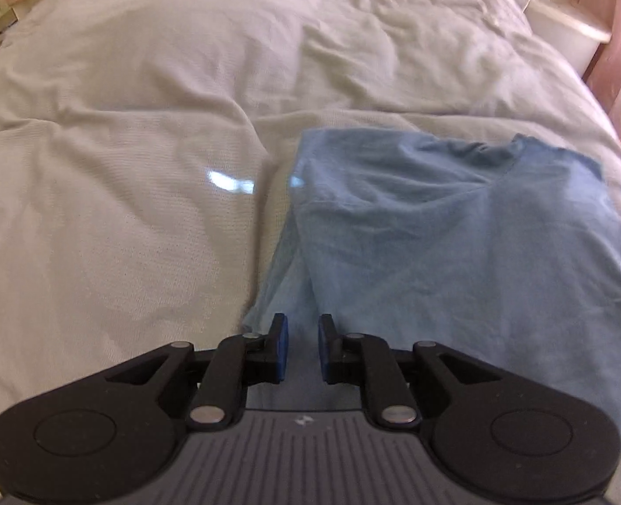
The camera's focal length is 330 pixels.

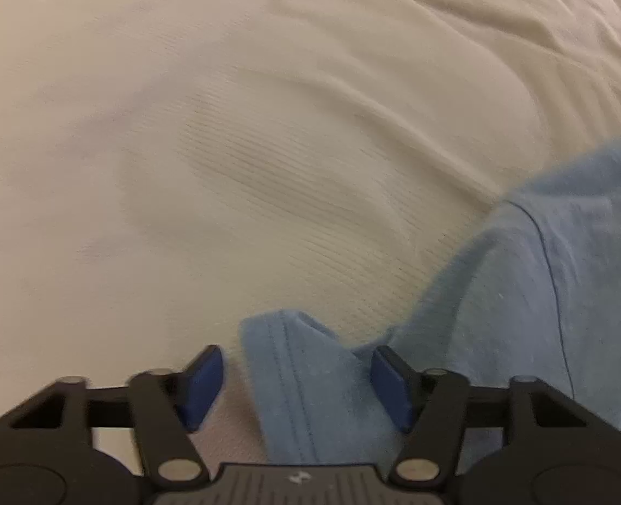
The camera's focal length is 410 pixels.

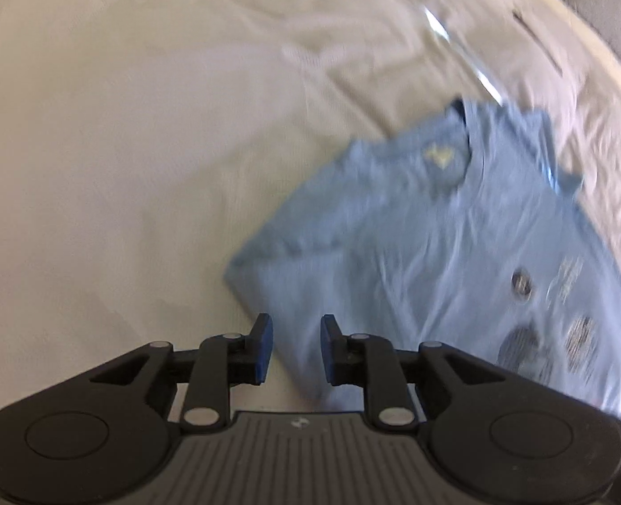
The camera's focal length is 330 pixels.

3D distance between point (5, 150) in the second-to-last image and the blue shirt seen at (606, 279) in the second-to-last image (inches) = 15
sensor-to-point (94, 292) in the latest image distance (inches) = 7
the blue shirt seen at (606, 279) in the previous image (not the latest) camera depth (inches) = 6
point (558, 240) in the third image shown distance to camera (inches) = 13
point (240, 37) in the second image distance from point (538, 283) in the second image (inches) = 9
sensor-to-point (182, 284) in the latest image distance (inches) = 7
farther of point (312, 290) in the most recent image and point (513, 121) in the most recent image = point (513, 121) in the most recent image
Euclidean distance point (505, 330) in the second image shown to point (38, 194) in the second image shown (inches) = 10
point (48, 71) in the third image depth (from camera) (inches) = 8
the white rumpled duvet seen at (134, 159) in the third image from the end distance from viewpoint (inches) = 10
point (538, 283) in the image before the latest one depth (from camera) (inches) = 6
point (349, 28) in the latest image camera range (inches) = 13
